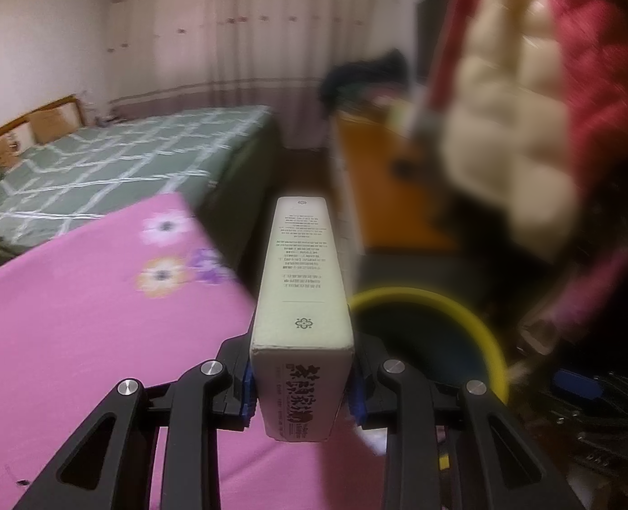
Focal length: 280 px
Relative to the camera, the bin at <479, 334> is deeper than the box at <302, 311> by 8 in.
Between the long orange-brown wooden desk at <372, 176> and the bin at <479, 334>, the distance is 29 in.
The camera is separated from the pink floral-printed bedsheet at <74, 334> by 8 in.
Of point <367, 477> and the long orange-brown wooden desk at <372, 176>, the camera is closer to point <367, 477>.
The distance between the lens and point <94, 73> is 72 in.
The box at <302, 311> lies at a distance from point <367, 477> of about 6 in.
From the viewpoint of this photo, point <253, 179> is 53 in away.
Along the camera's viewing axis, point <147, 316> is 9 in out.
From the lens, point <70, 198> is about 31 in away.
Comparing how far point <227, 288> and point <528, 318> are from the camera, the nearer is point <227, 288>.
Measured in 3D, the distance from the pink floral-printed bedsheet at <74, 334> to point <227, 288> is 7 in.
